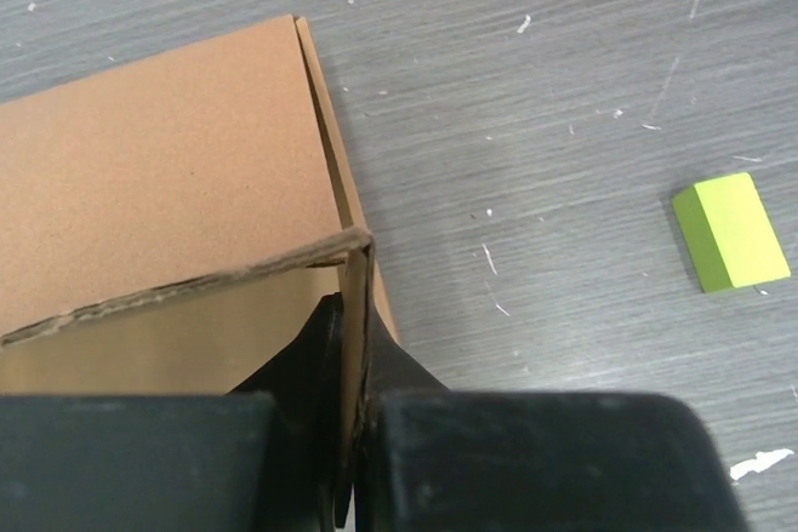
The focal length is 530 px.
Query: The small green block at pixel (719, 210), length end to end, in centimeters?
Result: approx. 5.0 centimeters
